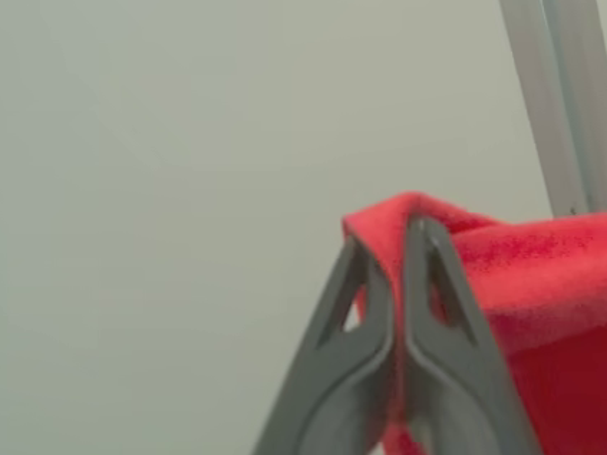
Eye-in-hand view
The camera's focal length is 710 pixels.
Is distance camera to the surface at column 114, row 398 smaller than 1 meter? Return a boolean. True
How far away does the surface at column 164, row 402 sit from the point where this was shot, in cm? 55.4 centimeters from the camera.
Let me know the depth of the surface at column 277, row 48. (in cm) I'd say 49.0 centimeters.
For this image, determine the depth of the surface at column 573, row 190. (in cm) Maybe 54.0 centimeters.
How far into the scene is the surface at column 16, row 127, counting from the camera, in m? The camera is 0.492 meters from the surface at column 16, row 127.
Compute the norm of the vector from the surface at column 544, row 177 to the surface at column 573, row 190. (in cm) About 3.0 centimeters apart.
